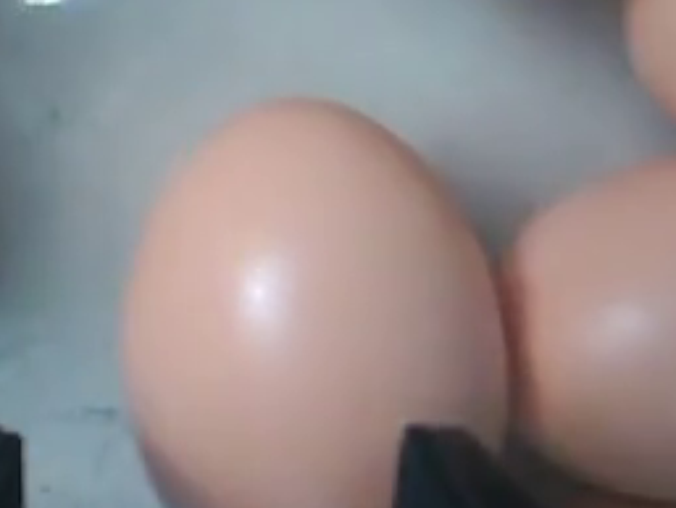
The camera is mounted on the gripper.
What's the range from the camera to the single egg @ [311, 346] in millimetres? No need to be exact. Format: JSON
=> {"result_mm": 125}
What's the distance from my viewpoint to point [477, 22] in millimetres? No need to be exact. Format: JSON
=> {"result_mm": 172}
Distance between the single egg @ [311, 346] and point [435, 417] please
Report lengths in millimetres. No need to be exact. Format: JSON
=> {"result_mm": 15}
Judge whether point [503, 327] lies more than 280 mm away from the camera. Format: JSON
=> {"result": false}
